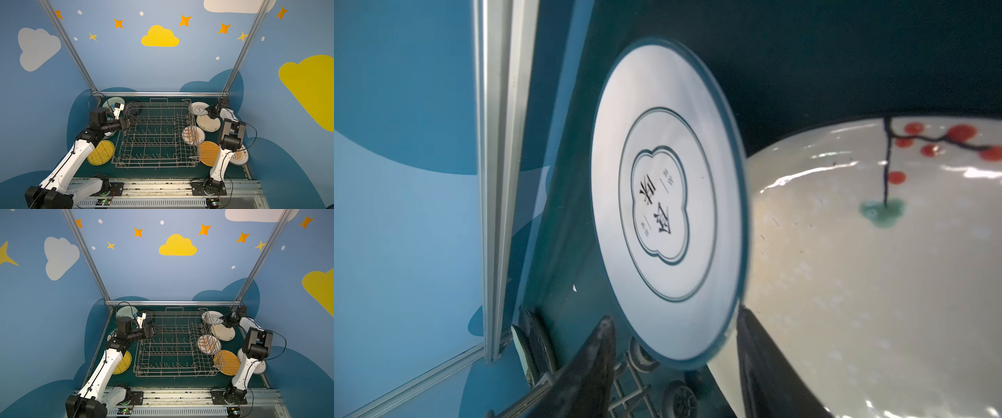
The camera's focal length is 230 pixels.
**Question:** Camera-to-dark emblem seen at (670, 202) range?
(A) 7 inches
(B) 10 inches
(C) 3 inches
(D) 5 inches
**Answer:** A

